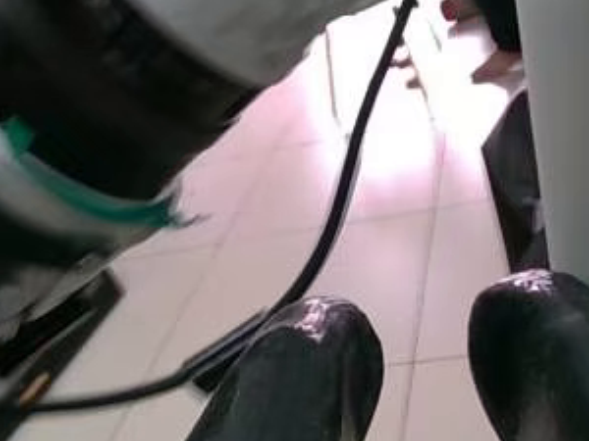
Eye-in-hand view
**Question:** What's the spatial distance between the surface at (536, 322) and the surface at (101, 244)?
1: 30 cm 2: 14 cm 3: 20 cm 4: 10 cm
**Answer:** 2

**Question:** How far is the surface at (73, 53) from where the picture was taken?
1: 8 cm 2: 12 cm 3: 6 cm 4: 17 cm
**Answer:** 4

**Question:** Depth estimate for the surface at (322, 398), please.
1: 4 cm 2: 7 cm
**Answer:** 2

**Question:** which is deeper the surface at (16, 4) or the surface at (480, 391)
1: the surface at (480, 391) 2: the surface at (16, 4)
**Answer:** 2

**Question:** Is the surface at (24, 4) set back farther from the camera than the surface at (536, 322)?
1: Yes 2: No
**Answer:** 1

